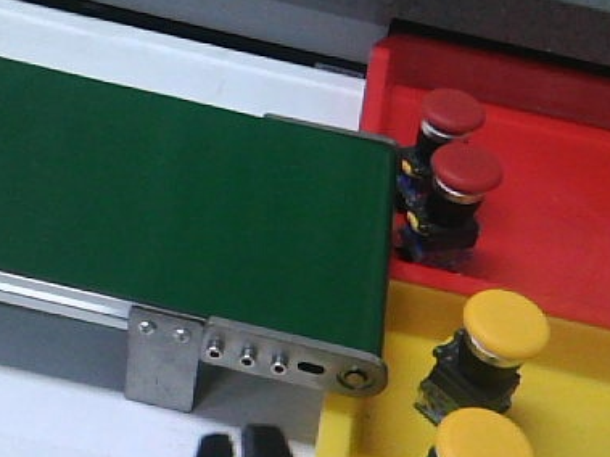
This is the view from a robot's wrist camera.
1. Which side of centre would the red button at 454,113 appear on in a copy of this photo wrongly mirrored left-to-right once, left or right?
left
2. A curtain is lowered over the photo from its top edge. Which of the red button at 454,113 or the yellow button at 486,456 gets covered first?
the red button
